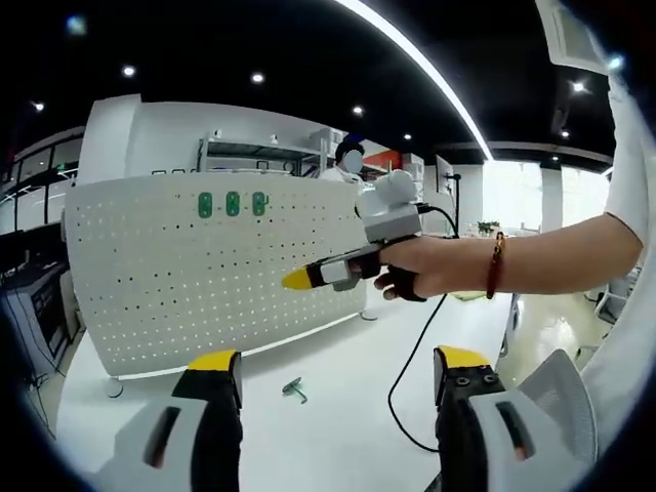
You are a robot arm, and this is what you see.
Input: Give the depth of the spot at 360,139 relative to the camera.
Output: 3.91 meters
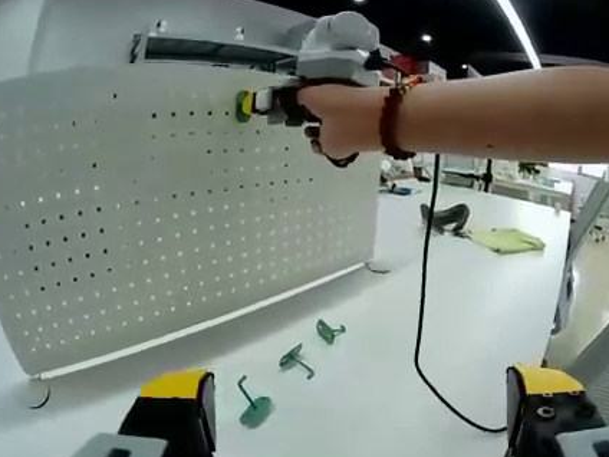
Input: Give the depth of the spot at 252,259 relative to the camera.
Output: 0.47 meters
